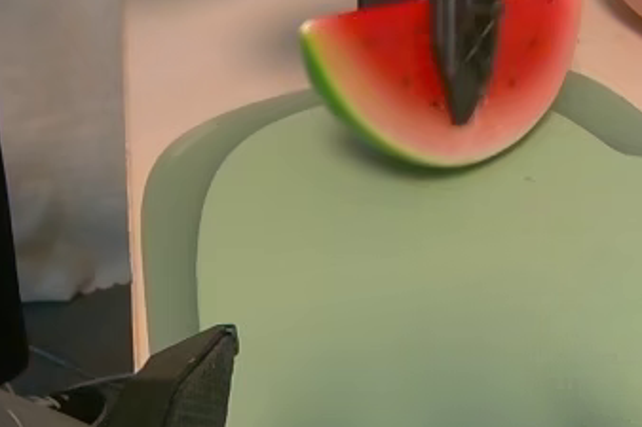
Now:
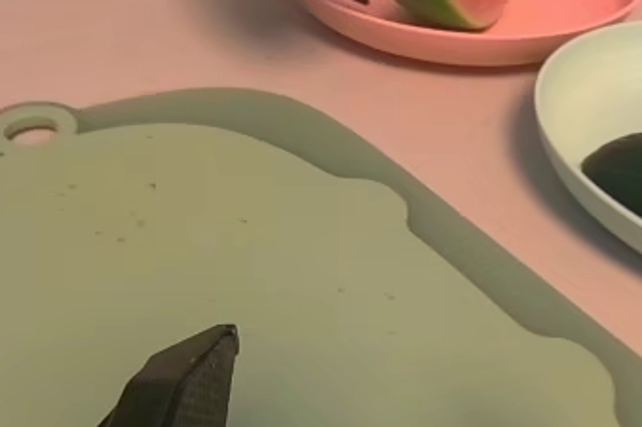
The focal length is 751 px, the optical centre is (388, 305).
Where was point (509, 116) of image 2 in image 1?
out of view
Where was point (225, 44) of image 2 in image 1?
hidden
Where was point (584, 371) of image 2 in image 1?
out of view
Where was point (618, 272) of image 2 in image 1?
out of view
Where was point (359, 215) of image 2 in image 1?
[634, 189]
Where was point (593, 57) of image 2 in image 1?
out of view
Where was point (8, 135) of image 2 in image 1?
hidden
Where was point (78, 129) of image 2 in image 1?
hidden
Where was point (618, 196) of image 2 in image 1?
out of view
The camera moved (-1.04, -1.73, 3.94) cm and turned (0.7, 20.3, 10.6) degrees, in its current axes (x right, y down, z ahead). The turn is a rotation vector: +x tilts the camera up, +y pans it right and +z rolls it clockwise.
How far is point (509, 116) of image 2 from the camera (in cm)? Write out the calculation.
In image 1: out of view, so can't triangulate
Estimated depth ≈ 32.7 cm
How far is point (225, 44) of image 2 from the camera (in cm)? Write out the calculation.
In image 1: hidden, so can't triangulate
Estimated depth ≈ 36.3 cm
